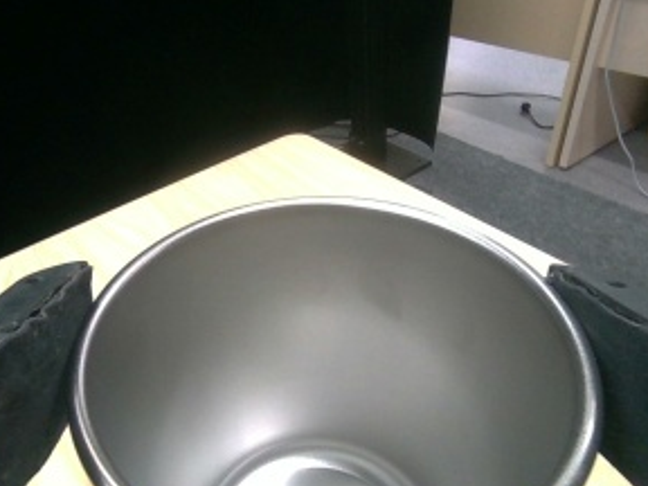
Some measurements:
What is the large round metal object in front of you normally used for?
Mixing or holding food
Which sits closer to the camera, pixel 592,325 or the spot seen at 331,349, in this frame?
pixel 592,325
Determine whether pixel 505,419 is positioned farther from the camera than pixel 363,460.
no
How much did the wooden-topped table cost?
I can't tell the table's price from the photo.
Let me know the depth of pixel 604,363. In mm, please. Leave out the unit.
81
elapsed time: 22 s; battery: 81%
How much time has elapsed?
22 seconds
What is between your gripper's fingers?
A shiny metal bowl
